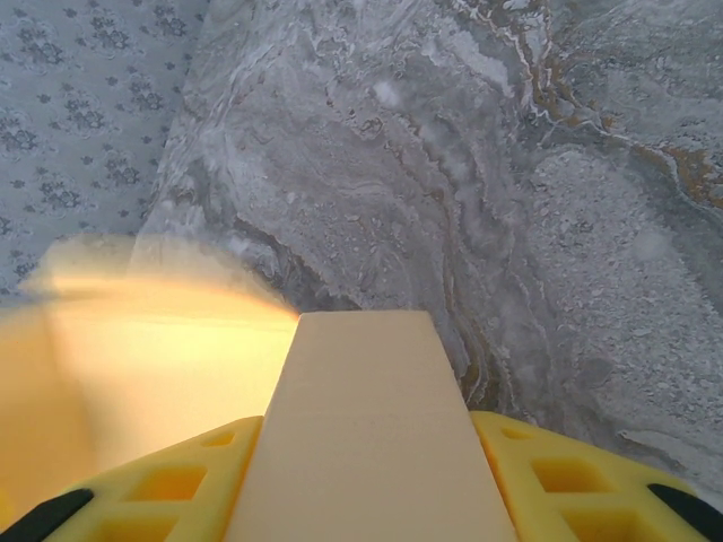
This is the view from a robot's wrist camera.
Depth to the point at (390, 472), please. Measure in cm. Roughly 7 cm.
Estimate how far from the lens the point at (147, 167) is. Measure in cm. 66 cm.
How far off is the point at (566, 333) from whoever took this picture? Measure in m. Around 0.19 m.
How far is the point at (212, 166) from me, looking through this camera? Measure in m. About 0.49 m.
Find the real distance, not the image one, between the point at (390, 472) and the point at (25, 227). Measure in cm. I get 69 cm.
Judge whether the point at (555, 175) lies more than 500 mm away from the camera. no
